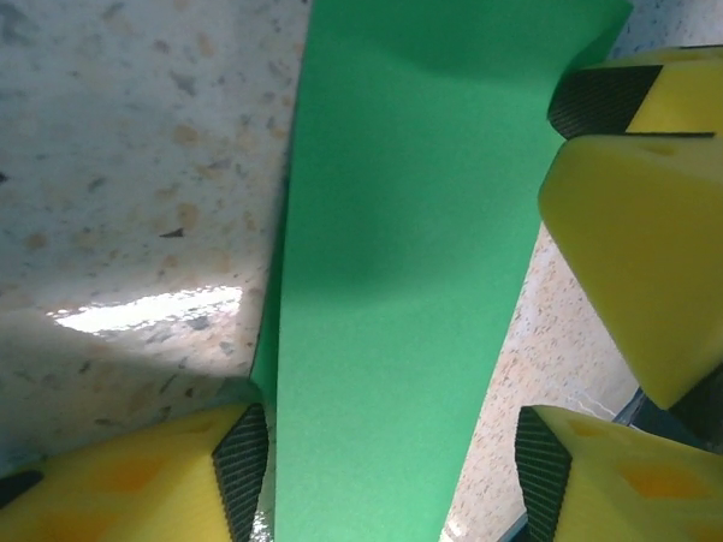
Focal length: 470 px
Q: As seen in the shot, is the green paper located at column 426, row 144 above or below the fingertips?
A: Above
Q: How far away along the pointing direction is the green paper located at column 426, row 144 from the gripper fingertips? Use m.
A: About 0.027 meters
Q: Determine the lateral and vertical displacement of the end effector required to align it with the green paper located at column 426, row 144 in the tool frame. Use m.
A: 0.007 meters right / 0.049 meters up
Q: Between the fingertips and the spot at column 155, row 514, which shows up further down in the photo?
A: The spot at column 155, row 514
